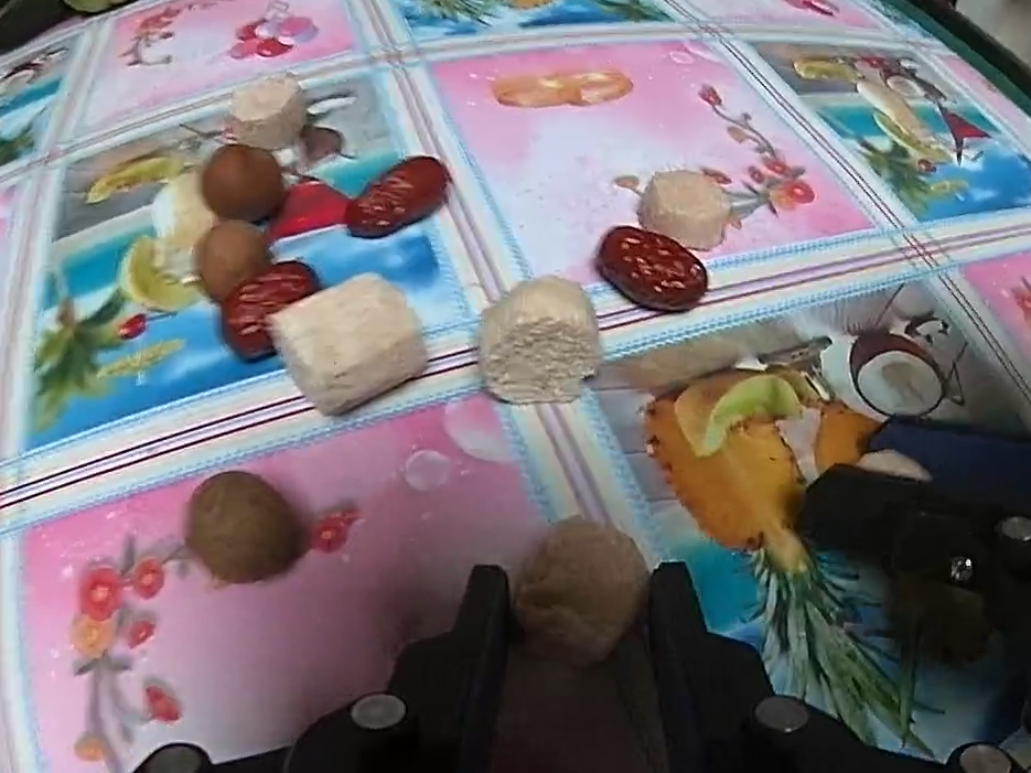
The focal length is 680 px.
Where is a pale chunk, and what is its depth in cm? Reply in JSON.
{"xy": [579, 590], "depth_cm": 10.6}
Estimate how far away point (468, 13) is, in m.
0.251
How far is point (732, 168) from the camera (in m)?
0.209
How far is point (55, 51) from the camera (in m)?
0.231
